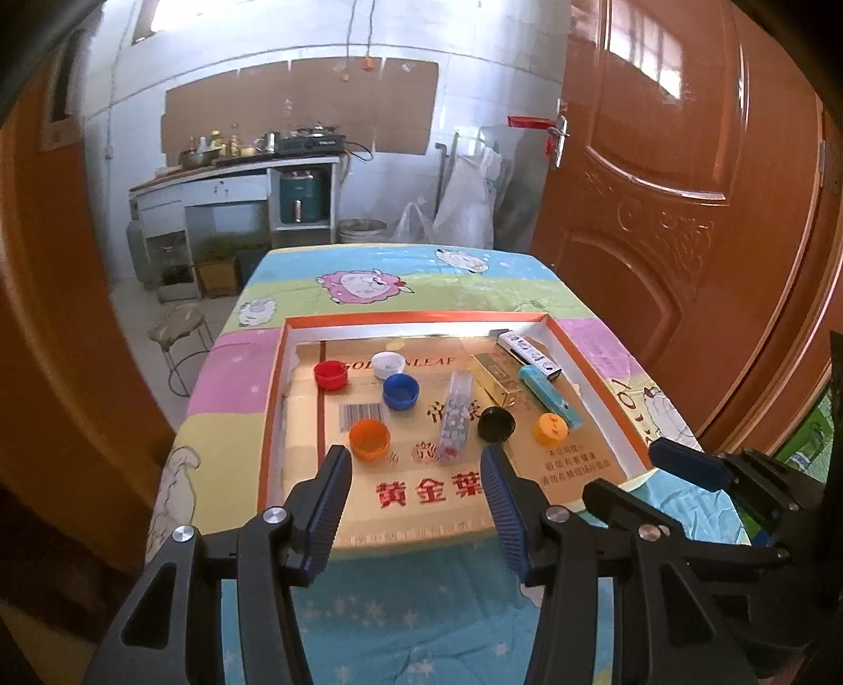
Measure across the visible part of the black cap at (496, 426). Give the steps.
Physical size ≈ 3.1 cm
Edge pixels: (478, 417), (512, 434)
Apparent size = sqrt((512 - 478)^2 + (434 - 417)^2) = 38 px
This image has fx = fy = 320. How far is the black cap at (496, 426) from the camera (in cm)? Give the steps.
Depth = focal length * physical size / apparent size = 320 * 3.1 / 38 = 26.1 cm
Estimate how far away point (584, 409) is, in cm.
29.0
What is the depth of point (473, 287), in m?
0.465
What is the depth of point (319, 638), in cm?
13.0
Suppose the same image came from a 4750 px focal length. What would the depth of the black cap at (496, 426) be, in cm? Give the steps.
Depth = focal length * physical size / apparent size = 4750 * 3.1 / 38 = 387.5 cm
